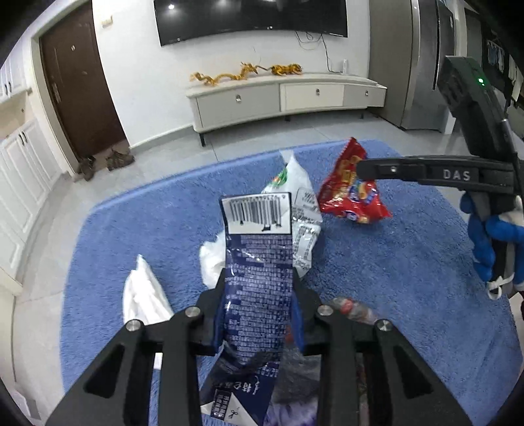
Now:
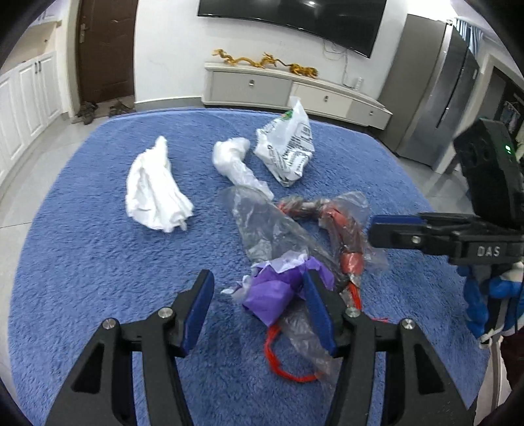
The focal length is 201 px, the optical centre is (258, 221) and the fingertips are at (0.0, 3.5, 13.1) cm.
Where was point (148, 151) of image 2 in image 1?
[133, 272]
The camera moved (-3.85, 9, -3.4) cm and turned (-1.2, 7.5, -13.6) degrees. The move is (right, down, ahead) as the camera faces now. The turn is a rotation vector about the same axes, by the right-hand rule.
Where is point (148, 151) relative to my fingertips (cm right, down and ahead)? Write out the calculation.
Match in image 1: (133, 272)
Lens distortion: too large to triangulate
Estimated depth ≈ 18.5 cm
Right of the camera ≈ -12.0 cm
Down from the camera ≈ -7.6 cm
Offset = (right, down, depth) - fingertips = (-12.0, -7.6, 18.5) - (0.0, 3.5, 13.1) = (-12.0, -11.1, 5.4) cm
If I closed now, would that point be between the fingertips? no
